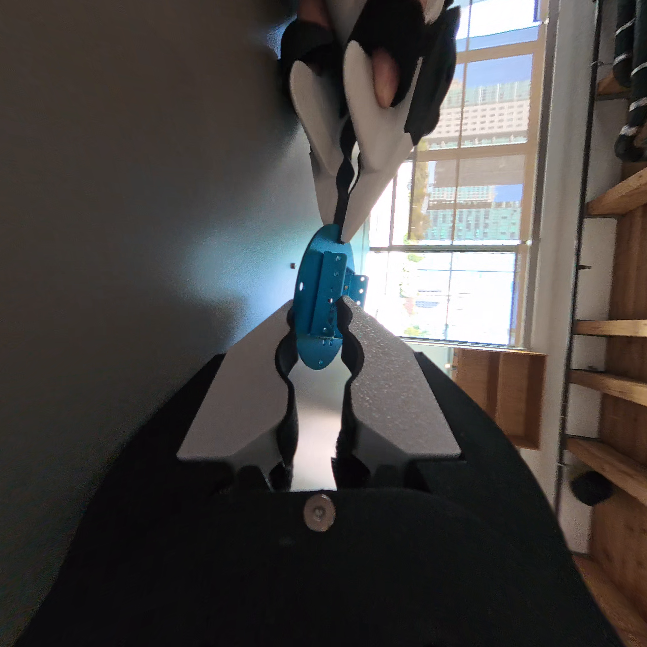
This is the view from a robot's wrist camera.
> Distance of the spot at pixel (457, 136) from the lens, in feet? Answer in a sentence.
The camera depth at the spot at pixel (457, 136) is 11.4 ft.
> What's the front-to-back distance from the spot at pixel (461, 474) to the spot at pixel (465, 157), relative to the camera, in feet? Answer in a sentence.
From the camera, the spot at pixel (465, 157) is more distant than the spot at pixel (461, 474) by 11.1 ft.
> Measure the spot at pixel (465, 157) to the spot at pixel (461, 474), straight line. [feet] Answer in a sentence.
The real-world distance between the spot at pixel (465, 157) and the spot at pixel (461, 474) is approximately 14.4 ft.
> Measure how far the spot at pixel (627, 21) and the spot at pixel (583, 534) are from each other. [feet] Answer in a sentence.
The spot at pixel (627, 21) and the spot at pixel (583, 534) are 15.7 ft apart.
> What's the distance from my viewpoint to the spot at pixel (462, 159), in feet? Answer in a sentence.
The distance between the camera and the spot at pixel (462, 159) comes out to 11.3 ft.
